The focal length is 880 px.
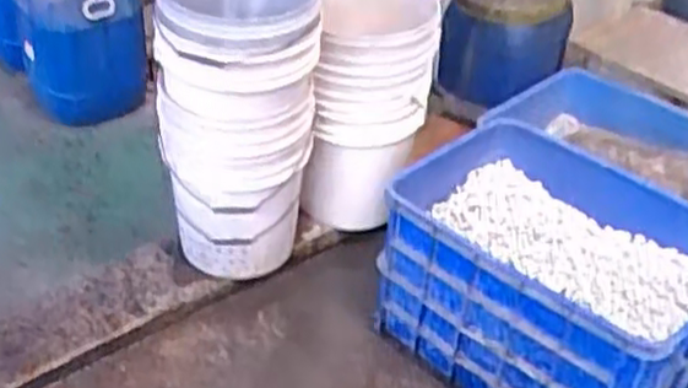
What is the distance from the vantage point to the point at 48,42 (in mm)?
2370

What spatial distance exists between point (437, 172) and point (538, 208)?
24.4 centimetres

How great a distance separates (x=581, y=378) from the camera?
5.244ft

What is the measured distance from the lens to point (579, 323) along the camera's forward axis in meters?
1.549

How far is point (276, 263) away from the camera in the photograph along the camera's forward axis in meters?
1.979

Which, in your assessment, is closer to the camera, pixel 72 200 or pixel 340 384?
pixel 340 384

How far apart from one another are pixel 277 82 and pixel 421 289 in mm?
509

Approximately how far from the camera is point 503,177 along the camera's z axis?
6.455 ft

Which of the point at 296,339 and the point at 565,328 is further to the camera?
the point at 296,339

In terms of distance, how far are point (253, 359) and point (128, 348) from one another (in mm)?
271

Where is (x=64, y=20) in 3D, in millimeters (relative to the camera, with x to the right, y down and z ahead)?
(-747, -465, 2316)

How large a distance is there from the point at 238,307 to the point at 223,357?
13.2 cm

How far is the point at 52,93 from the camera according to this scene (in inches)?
98.84

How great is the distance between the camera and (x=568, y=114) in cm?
231.8

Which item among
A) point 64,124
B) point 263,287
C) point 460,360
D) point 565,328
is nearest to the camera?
point 565,328

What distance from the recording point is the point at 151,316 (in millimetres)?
1807

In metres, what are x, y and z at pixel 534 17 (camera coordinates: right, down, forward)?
(0.483, -0.450, 2.333)

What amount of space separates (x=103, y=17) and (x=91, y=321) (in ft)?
2.864

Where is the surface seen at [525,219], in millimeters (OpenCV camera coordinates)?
(396, 56, 1978)

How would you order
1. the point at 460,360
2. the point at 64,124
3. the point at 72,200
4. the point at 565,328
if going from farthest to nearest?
the point at 64,124 > the point at 72,200 > the point at 460,360 > the point at 565,328

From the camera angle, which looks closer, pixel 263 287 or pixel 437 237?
pixel 437 237

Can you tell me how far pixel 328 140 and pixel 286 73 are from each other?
330mm

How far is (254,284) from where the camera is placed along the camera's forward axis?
6.442 ft
